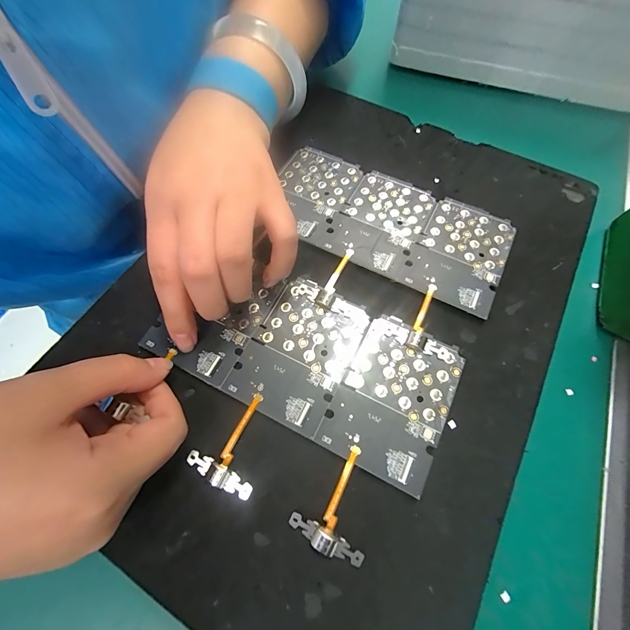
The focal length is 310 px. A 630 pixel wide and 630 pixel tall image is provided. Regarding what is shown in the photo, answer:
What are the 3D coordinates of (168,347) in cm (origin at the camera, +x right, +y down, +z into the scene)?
(-8.4, 1.9, 18.0)

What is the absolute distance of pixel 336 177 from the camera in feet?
0.761

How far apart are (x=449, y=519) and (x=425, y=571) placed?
0.024 meters

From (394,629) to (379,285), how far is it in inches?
6.39

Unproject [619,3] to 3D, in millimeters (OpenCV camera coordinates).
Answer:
(214, -218, 221)

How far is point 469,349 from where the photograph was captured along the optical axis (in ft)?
0.591

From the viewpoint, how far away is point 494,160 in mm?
248

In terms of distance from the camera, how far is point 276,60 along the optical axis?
19.7cm

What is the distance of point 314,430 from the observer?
0.159 m

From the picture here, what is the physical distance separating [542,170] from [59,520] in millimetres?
344

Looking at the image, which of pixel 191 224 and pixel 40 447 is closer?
pixel 40 447

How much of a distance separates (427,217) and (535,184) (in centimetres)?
9.7

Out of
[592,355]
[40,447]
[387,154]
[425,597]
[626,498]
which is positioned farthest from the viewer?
[387,154]

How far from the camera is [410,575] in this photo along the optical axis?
13.8 centimetres

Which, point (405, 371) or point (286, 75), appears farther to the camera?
point (286, 75)

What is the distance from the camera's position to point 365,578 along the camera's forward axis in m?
0.137

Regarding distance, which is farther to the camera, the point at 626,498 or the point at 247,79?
the point at 247,79

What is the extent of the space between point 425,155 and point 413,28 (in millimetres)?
127

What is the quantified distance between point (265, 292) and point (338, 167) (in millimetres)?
117

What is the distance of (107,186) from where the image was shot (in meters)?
0.174

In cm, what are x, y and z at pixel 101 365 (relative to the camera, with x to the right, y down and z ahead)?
(-9.3, 2.2, 13.6)

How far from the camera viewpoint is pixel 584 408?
0.176 meters

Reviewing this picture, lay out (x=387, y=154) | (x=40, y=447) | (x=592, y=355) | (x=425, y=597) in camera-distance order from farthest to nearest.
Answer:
(x=387, y=154), (x=592, y=355), (x=425, y=597), (x=40, y=447)
